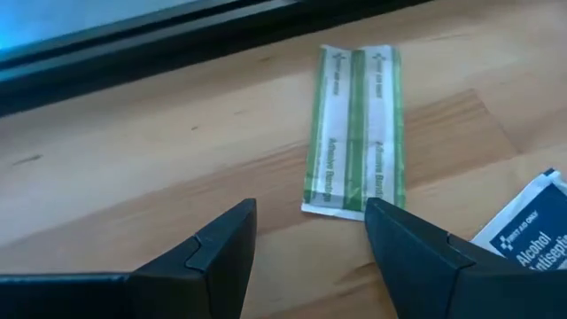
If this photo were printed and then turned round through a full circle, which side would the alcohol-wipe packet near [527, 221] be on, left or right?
right
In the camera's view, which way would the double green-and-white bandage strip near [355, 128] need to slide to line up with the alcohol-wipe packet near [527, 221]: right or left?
right
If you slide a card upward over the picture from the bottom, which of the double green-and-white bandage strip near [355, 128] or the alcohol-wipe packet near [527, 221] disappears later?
the double green-and-white bandage strip
